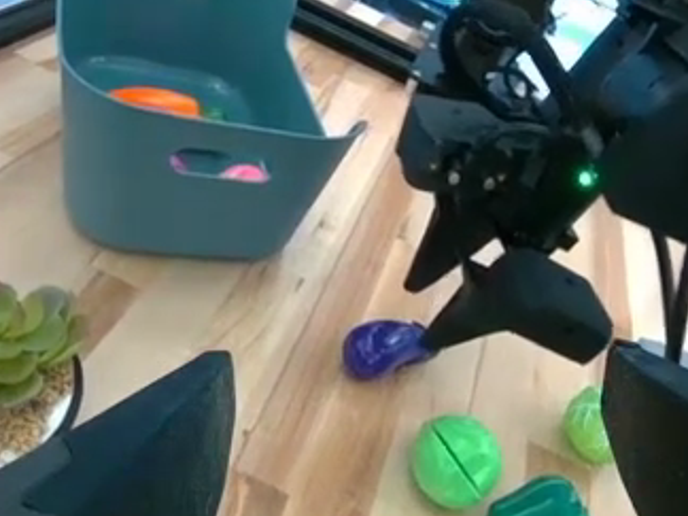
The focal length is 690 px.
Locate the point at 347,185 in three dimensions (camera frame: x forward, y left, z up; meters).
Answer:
(0.604, -0.003, 0.063)

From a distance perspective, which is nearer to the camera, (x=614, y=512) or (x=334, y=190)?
(x=614, y=512)

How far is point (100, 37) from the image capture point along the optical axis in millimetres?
579

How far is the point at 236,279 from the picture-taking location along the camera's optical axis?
1.535 ft

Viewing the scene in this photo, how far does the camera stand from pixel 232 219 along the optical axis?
1.435 feet

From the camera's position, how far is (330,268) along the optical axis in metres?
0.51

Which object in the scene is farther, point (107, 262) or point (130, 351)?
point (107, 262)

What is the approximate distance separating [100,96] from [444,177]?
0.595 feet

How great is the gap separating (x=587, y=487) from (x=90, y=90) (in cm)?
38.1

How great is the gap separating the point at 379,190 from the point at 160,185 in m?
0.26

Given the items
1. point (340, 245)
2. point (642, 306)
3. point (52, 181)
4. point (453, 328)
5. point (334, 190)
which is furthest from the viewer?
point (642, 306)

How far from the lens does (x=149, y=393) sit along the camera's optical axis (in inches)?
3.48

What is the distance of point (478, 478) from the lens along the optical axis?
368mm

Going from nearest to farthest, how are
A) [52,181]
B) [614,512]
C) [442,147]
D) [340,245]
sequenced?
[442,147]
[614,512]
[52,181]
[340,245]

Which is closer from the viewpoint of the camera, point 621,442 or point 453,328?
point 621,442

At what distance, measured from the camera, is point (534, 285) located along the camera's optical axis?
0.32 meters

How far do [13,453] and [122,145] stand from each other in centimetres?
17.7

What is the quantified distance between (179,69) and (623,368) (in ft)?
1.92

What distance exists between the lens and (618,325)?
0.59 m

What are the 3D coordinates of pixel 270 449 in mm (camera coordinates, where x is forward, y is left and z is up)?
(378, 40, -105)

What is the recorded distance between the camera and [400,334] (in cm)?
44.0

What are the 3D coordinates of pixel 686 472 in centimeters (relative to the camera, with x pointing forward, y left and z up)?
(8.2, -4.1, -2.6)

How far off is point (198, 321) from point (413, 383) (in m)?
0.14
